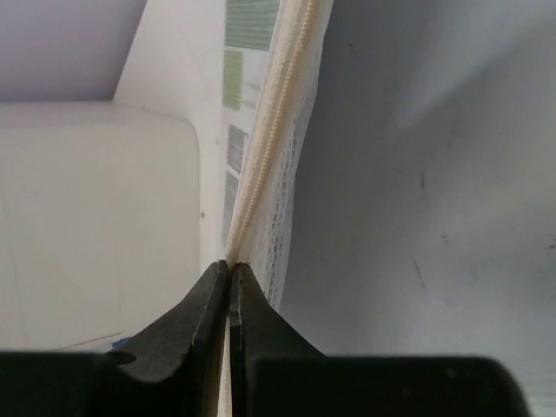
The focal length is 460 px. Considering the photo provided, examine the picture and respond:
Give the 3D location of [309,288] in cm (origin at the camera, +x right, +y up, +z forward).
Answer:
(1.9, -5.0, 29.2)

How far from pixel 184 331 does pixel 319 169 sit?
0.630ft

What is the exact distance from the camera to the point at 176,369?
0.06m

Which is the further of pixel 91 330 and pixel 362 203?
pixel 91 330

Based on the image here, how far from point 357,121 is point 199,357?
0.608 feet

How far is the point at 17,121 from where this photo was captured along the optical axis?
0.33 m

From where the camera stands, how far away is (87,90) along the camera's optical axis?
559 mm

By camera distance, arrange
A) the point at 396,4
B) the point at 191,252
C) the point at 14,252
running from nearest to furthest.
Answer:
the point at 396,4 → the point at 14,252 → the point at 191,252

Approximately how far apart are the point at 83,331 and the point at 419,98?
319 mm

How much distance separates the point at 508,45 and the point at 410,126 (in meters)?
0.05

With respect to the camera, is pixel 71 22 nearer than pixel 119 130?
No

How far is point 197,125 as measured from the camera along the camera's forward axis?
0.39 meters

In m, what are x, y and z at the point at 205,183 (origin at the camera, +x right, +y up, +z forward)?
(-0.062, 0.021, 0.393)

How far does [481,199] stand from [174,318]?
14.3 centimetres

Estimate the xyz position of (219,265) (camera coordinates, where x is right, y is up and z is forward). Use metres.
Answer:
(-0.017, -0.017, 0.136)

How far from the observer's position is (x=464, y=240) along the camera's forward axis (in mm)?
198

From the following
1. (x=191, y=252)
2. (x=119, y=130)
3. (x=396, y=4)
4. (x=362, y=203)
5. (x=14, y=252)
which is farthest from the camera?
(x=191, y=252)

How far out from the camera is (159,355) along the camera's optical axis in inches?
2.90

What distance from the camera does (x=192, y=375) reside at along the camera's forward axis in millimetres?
59

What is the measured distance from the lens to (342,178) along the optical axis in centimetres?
25.5

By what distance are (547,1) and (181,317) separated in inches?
6.28

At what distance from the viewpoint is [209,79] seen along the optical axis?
0.37 m

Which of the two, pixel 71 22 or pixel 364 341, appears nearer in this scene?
pixel 364 341
